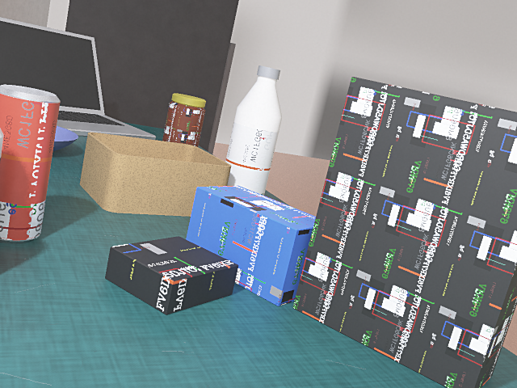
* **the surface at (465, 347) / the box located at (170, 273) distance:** 22.7 centimeters
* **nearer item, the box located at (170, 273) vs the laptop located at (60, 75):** The box
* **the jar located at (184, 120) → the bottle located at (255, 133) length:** 37.8 centimeters
